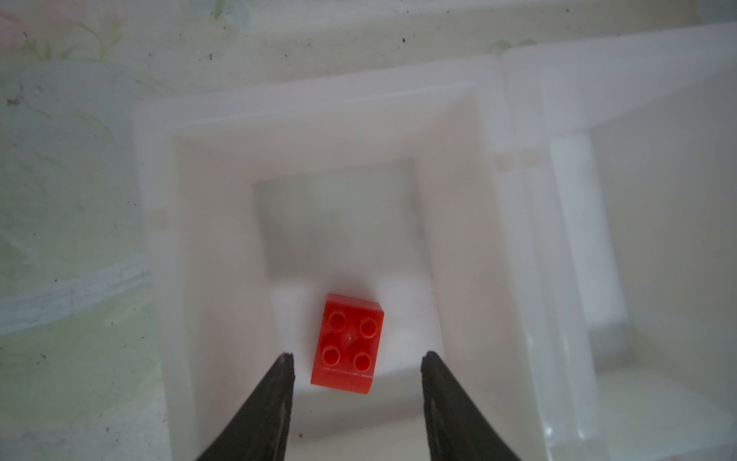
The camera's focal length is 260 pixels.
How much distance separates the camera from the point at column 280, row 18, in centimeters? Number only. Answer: 16.5
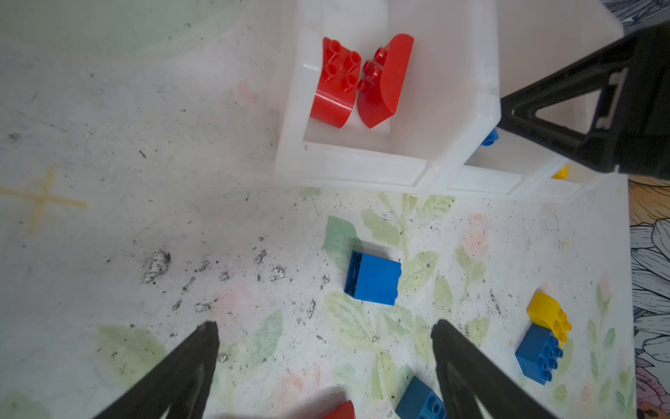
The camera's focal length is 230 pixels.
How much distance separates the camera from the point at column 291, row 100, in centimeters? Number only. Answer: 10.2
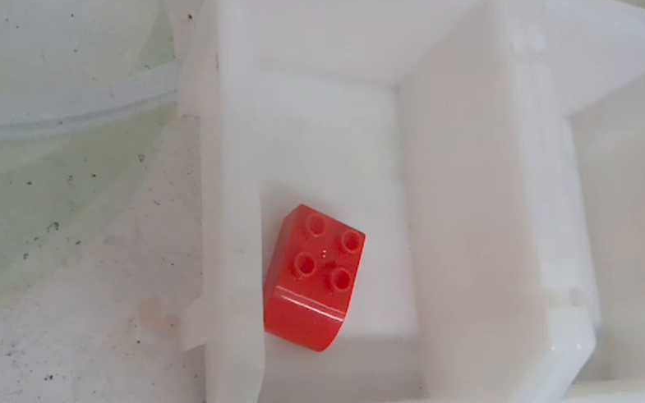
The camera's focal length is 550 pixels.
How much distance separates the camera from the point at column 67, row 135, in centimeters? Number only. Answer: 21.5
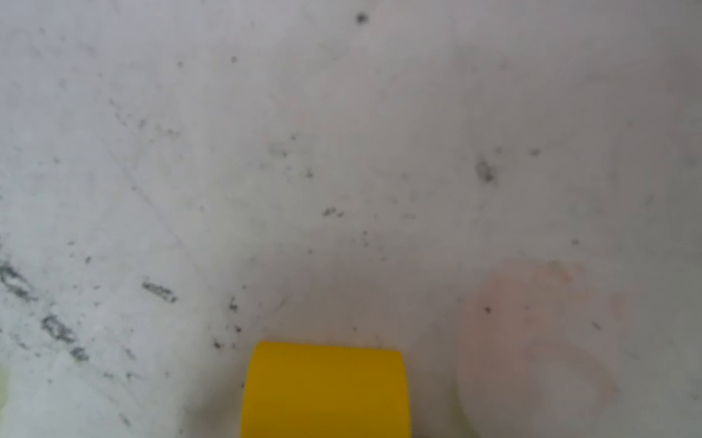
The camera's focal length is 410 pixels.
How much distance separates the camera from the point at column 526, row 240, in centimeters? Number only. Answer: 8.9
